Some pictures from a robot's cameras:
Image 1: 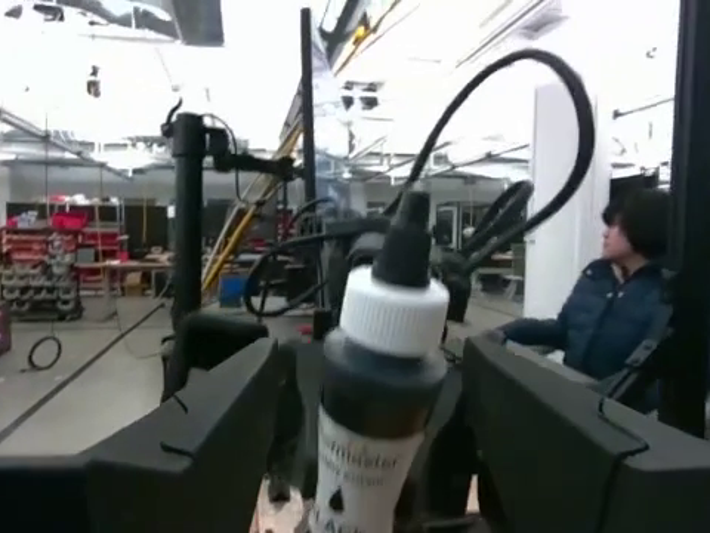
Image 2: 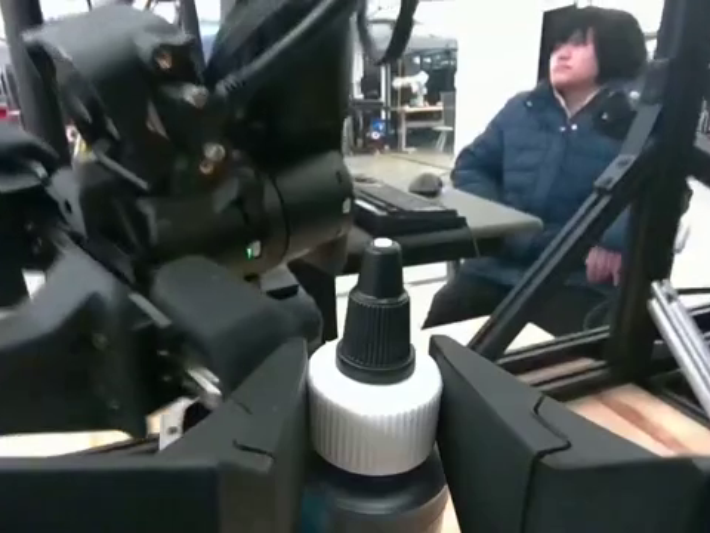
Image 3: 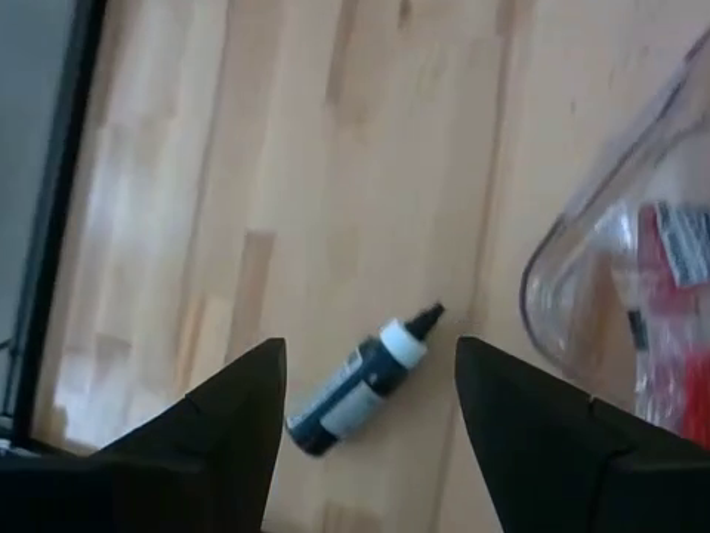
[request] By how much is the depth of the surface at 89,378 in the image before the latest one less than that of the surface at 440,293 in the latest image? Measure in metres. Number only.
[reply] 0.16
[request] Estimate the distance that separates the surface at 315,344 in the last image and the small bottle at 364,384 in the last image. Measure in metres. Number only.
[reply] 0.06
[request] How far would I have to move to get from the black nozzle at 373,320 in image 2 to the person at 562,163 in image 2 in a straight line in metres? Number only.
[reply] 1.15
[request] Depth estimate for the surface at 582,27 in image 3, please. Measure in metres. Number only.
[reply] 0.29
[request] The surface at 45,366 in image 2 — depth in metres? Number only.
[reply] 0.13
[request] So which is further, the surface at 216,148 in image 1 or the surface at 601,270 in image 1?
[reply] surface at 601,270 in image 1
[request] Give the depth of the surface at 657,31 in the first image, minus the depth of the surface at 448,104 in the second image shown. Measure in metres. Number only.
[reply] -0.91
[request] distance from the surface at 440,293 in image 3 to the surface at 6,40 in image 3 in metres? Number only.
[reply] 2.26
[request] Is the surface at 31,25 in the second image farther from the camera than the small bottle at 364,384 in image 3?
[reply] Yes
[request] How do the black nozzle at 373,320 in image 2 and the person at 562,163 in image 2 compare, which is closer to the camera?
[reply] black nozzle
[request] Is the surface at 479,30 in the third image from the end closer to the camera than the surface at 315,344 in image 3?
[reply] No
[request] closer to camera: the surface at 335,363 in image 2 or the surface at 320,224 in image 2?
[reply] surface at 335,363 in image 2
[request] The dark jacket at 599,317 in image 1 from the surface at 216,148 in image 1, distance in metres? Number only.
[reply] 1.02
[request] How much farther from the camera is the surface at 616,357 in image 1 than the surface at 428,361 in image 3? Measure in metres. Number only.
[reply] 0.89
